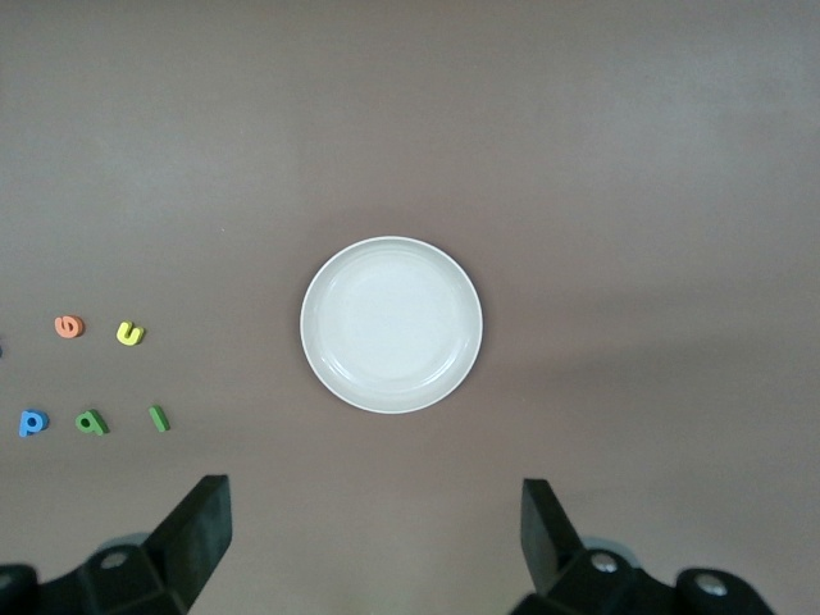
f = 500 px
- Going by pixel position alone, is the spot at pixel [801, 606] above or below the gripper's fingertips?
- below
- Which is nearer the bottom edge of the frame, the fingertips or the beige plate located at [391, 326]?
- the fingertips
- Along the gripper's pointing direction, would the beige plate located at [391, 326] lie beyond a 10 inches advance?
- yes
